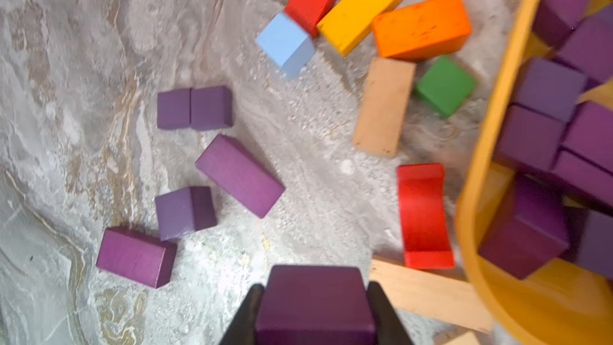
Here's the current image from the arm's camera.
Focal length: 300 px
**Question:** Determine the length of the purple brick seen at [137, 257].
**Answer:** I make the purple brick seen at [137, 257] about 6.2 centimeters.

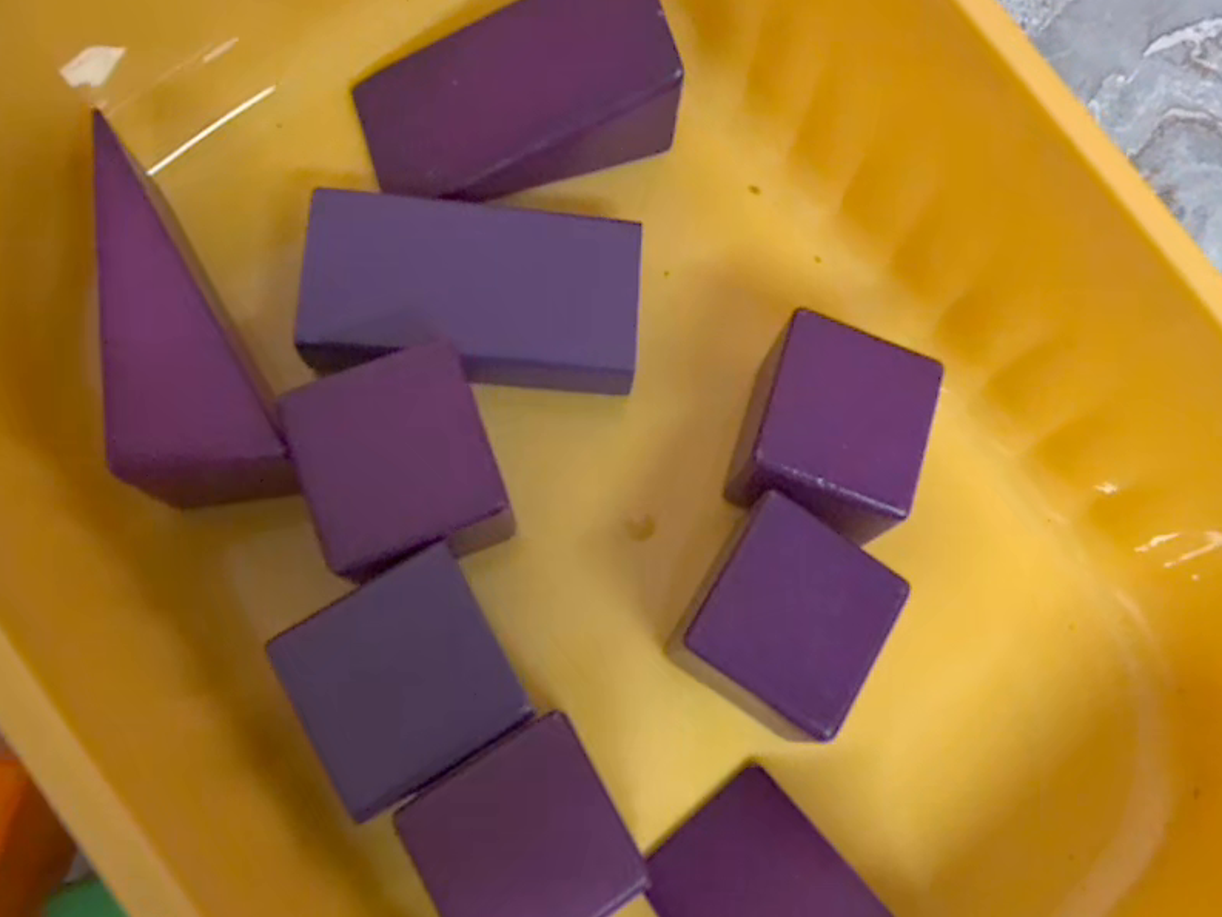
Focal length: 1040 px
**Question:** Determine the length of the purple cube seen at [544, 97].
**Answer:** I make the purple cube seen at [544, 97] about 6.2 centimeters.

